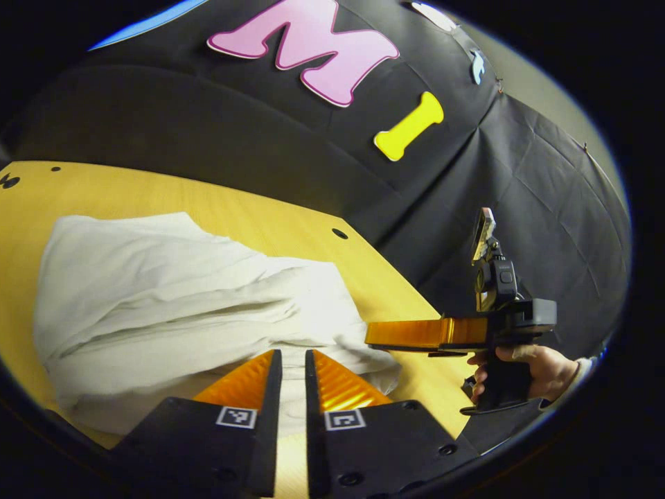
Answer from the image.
deeper object, the spot at pixel (294, 215) vs the spot at pixel (241, 407): the spot at pixel (294, 215)
the spot at pixel (185, 199) camera range: 33.1cm
the spot at pixel (147, 184) depth value: 29.3cm
viewer distance to the spot at pixel (440, 222): 88.9cm
sensor-to-spot at pixel (414, 220) distance: 87.7cm
measured depth of the spot at pixel (355, 403): 7.6cm
